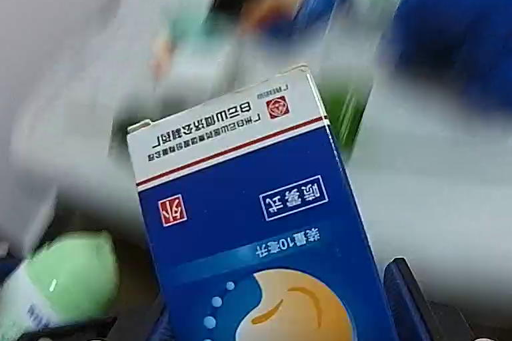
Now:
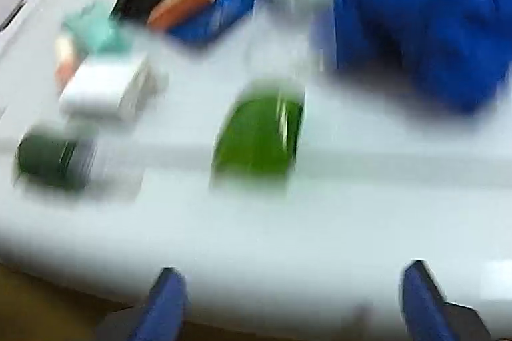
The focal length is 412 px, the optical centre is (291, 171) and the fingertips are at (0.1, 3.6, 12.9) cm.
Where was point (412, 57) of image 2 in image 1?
[461, 61]
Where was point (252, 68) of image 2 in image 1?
[329, 63]
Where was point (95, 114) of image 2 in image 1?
[187, 92]
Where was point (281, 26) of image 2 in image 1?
[356, 29]
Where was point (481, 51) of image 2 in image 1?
out of view
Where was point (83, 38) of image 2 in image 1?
[178, 27]
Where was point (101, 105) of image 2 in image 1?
[194, 84]
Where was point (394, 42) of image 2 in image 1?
[449, 52]
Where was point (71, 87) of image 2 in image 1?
[166, 69]
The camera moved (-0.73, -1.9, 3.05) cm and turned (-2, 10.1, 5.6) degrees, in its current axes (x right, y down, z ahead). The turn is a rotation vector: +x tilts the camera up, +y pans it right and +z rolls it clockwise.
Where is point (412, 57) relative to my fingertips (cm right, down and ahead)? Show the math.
In image 1: (461, 61)
Lens distortion: too large to triangulate
Depth ≈ 17.7 cm
Right of the camera ≈ 5.5 cm
Down from the camera ≈ -5.2 cm
From the fingertips = (right, down, depth) - fingertips = (5.5, -5.2, 17.7) - (0.1, 3.6, 12.9) = (5.4, -8.8, 4.8) cm
If I closed now, would that point be between the fingertips? no
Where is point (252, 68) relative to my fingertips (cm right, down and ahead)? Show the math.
In image 1: (329, 63)
Lens distortion: too large to triangulate
Depth ≈ 24.1 cm
Right of the camera ≈ -2.4 cm
Down from the camera ≈ -6.2 cm
From the fingertips = (right, down, depth) - fingertips = (-2.4, -6.2, 24.1) - (0.1, 3.6, 12.9) = (-2.5, -9.8, 11.2) cm
If I closed now, would that point be between the fingertips? no
